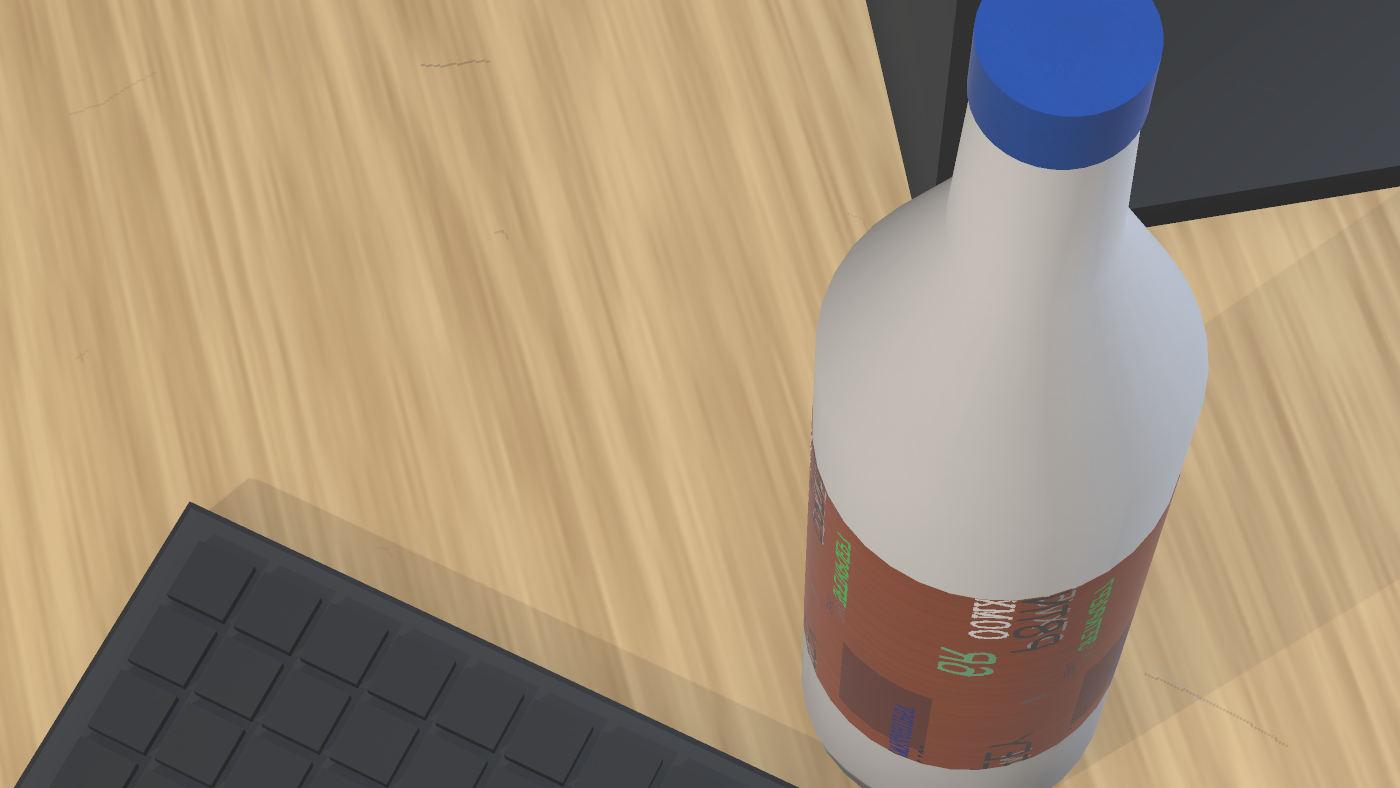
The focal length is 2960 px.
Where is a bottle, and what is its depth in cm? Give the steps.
Pixel: (999, 422)
Endpoints: (814, 385), (1202, 402)
Apparent span = √((1202 − 814)² + (402 − 385)²) = 388 px
True span ≈ 7.4 cm
Distance = focal length × true span / apparent span = 2960 × 7.4 / 388 = 56.5 cm
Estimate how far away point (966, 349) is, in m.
0.53
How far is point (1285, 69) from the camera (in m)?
0.80
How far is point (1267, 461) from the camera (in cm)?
76.5
